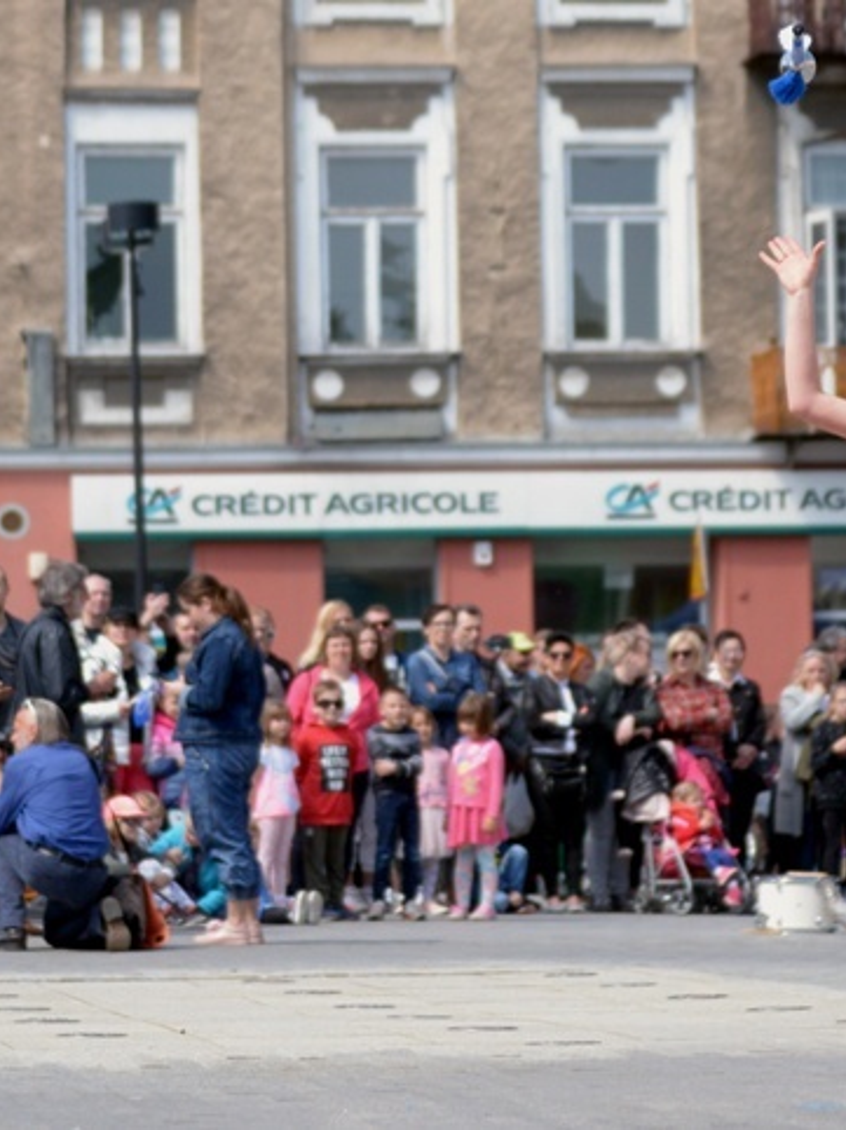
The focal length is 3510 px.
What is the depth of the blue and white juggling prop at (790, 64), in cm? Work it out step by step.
Endpoints: (801, 22), (784, 105)
Physical size: about 26.0 cm
Apparent size = sqrt((801 - 784)^2 + (105 - 22)^2) = 85 px
Depth = focal length * physical size / apparent size = 3510 * 26.0 / 85 = 1073.6 cm
